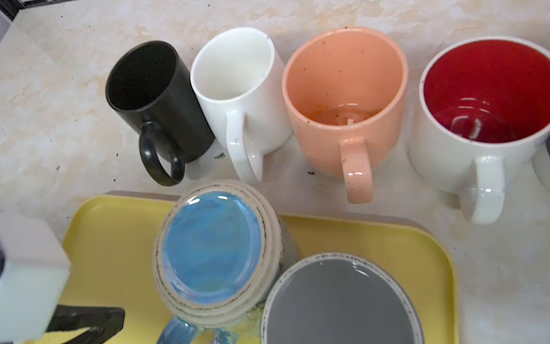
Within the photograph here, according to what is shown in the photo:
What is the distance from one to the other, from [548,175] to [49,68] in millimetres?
647

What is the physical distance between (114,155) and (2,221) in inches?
12.90

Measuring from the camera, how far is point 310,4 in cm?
43.2

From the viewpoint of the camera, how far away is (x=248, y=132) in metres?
0.304

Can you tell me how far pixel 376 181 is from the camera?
312 millimetres

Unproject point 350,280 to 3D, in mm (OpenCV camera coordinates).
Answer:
(37, 51, 170)

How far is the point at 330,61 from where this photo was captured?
0.965 feet

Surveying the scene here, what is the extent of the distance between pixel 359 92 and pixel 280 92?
7.5 cm

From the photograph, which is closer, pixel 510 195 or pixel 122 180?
pixel 510 195

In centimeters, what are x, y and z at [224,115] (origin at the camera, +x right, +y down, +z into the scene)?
(-4.6, -4.7, 29.3)

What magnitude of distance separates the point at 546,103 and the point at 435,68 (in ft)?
0.233

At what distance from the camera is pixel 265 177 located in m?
0.343

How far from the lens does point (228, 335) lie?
0.257 metres

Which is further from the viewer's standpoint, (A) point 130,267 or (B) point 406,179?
(A) point 130,267

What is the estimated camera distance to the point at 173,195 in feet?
1.181

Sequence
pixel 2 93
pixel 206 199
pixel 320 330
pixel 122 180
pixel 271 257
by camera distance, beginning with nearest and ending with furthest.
pixel 320 330 < pixel 271 257 < pixel 206 199 < pixel 122 180 < pixel 2 93

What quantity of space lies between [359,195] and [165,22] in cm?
40.7

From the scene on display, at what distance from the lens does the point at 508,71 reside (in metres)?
0.261

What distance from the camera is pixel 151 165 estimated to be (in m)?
0.299

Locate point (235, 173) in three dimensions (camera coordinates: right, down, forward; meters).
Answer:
(-0.043, 0.002, 0.354)

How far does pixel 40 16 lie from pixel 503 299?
79.4 centimetres

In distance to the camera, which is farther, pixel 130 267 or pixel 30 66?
pixel 30 66

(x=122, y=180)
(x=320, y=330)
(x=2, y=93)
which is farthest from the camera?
(x=2, y=93)
